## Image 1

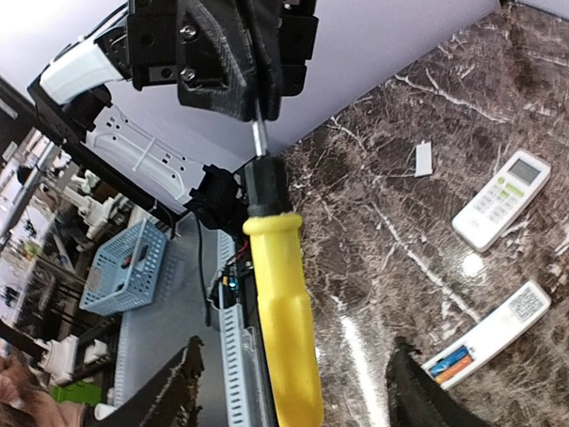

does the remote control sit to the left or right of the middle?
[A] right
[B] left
[A] right
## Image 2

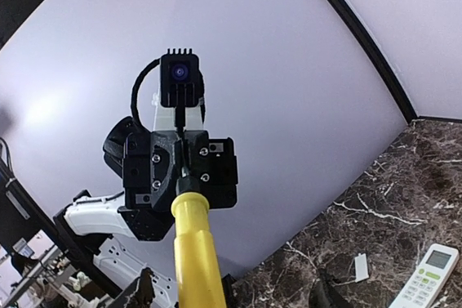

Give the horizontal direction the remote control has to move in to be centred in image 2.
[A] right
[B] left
[B] left
